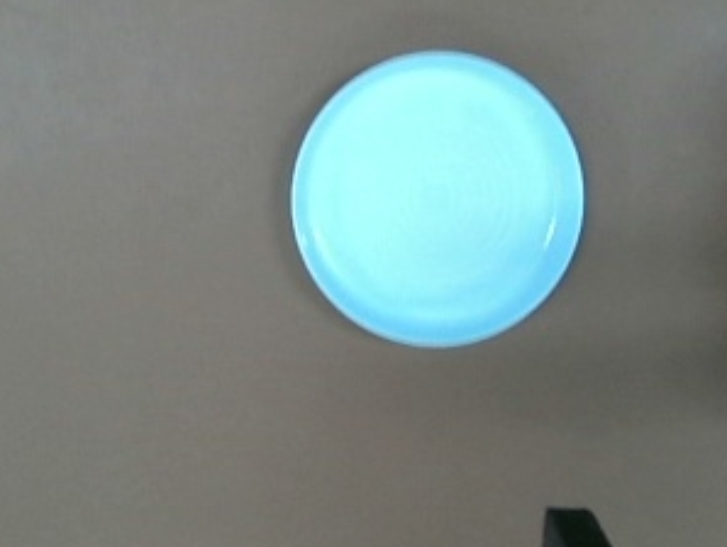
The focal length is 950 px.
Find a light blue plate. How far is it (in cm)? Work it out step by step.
Position in the image: (437, 174)
Endpoints: (334, 303), (541, 96)
Size in the image = sqrt((541 - 334)^2 + (303 - 96)^2) = 293 px
True size ≈ 18.7 cm
Distance = focal length * true size / size in the image = 950 * 18.7 / 293 = 60.6 cm
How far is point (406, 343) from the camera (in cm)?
62.5
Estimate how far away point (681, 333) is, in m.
0.627
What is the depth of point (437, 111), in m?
0.611
